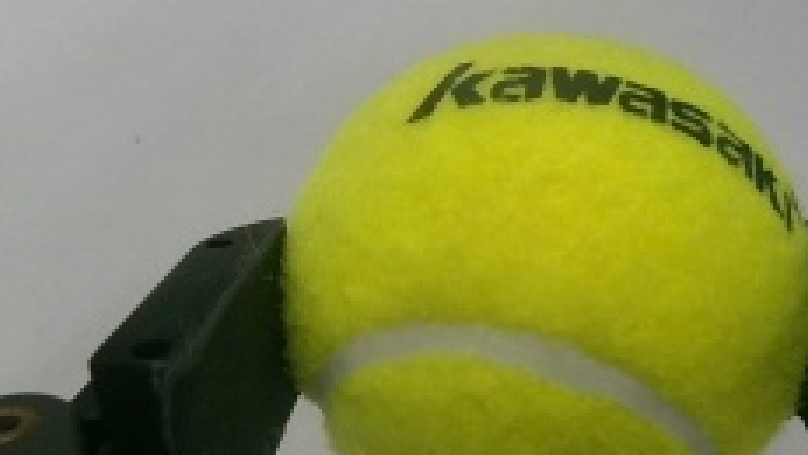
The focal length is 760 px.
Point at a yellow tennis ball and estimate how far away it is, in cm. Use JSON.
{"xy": [547, 295], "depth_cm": 8.1}
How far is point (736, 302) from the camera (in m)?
0.09
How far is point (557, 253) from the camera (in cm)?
8.1
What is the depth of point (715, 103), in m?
0.10
